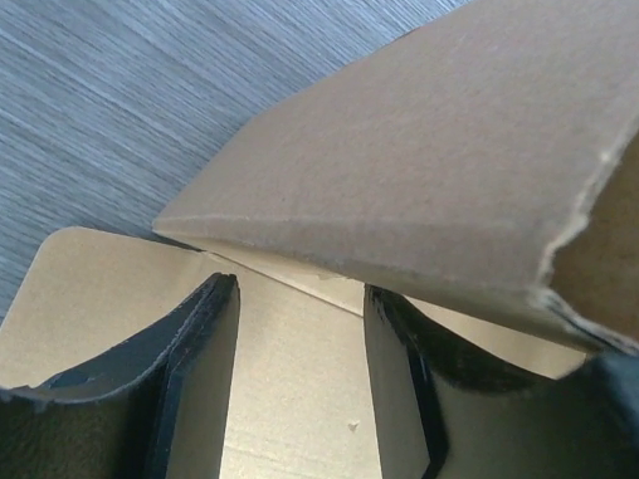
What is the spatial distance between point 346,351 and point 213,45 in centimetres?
14.7

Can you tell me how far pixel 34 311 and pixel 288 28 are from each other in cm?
15.2

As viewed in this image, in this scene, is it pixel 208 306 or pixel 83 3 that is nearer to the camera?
pixel 208 306

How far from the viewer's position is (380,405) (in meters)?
0.118

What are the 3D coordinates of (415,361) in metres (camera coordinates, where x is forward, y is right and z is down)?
(0.085, 0.016, 0.021)

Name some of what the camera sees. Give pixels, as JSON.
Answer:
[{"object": "box", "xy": [473, 152]}]

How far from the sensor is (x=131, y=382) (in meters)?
0.068

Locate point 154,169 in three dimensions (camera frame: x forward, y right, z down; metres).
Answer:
(0.190, -0.064, -0.027)

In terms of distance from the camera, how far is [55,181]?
0.572 ft

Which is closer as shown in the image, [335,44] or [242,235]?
[242,235]

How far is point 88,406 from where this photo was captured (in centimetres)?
4.9

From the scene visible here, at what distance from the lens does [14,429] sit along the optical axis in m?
0.042

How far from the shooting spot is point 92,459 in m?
0.054

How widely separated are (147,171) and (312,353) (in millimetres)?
106

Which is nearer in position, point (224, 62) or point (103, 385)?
point (103, 385)

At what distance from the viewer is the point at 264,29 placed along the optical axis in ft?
0.685

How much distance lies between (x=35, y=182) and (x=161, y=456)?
136mm

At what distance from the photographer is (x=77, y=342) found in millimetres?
179
